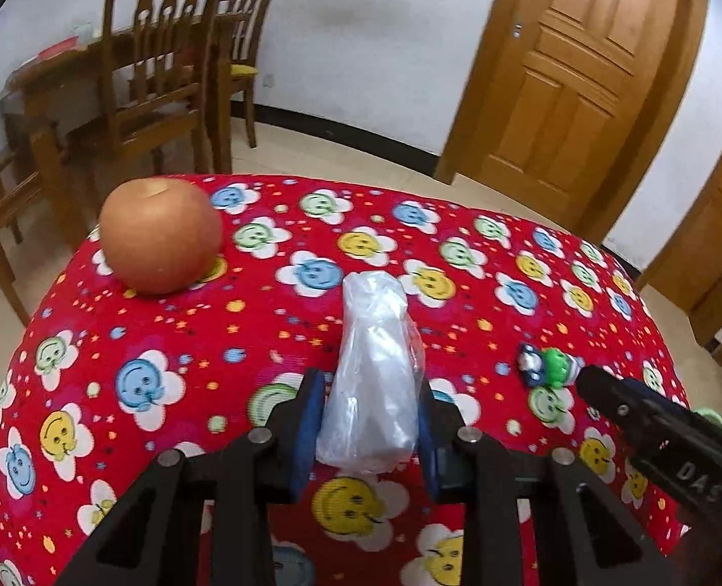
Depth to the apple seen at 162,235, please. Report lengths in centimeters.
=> Approximately 13.4 centimeters.
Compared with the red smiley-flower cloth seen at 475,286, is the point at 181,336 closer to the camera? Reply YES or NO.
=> YES
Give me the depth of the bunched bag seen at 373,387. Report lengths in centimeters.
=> Somewhere near 10.0 centimeters.
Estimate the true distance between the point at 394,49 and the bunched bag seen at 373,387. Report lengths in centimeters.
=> That's roughly 160.5 centimeters.
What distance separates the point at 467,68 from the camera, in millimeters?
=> Depth: 1091 millimeters.
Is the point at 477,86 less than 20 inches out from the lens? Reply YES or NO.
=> NO
